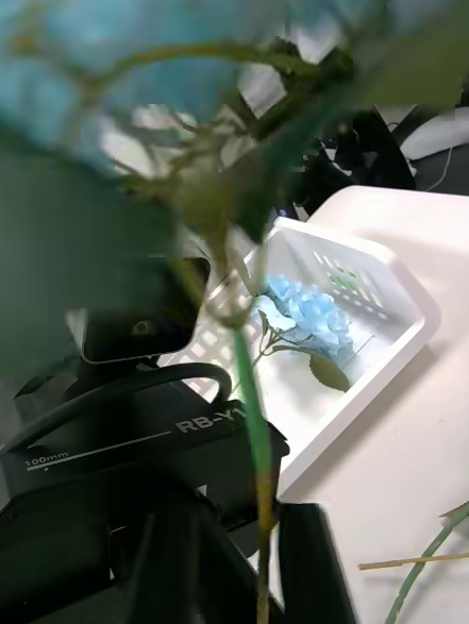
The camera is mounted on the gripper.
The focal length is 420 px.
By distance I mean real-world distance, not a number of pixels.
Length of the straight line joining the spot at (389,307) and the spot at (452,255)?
11.3 cm.

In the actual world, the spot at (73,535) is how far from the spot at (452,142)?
220.5 cm.

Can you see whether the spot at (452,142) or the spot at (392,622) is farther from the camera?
The spot at (452,142).

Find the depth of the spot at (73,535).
11.4 cm.

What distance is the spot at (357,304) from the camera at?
55.9 cm.

